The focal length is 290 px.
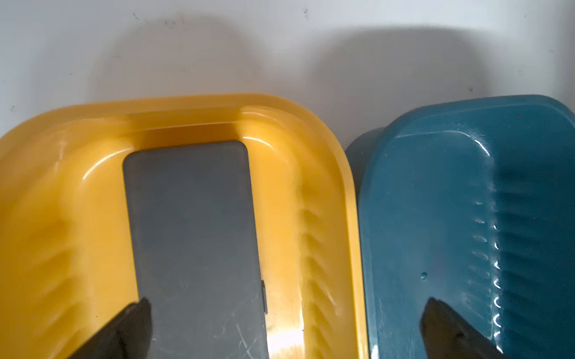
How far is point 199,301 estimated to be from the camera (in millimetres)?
163

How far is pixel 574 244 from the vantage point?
0.19 meters

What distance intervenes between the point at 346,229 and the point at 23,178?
5.84 inches

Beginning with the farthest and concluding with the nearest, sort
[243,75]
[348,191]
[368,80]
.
[368,80] > [243,75] > [348,191]

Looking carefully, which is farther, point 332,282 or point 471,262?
point 471,262

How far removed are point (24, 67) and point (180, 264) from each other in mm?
137

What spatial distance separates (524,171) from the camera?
0.696 ft

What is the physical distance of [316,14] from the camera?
0.635 feet

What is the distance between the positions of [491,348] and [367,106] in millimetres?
162

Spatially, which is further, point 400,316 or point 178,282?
point 400,316

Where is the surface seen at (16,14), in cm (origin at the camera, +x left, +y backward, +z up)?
(15.2, -15.4, 8.7)

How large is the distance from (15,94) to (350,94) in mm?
205

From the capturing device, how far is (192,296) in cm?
16.2

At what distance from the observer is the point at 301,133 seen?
0.458ft

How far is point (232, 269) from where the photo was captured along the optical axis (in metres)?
0.17

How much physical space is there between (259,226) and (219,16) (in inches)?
5.18

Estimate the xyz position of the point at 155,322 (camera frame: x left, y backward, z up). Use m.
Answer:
(0.070, -0.161, -0.070)

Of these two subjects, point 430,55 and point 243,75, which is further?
point 430,55

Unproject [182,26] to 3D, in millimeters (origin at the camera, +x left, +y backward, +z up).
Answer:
(67, -175, 91)

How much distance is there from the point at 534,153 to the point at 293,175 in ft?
0.54

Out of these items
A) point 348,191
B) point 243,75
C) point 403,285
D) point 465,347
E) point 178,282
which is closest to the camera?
point 465,347

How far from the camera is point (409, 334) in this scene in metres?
0.24

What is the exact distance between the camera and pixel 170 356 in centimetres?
16.4
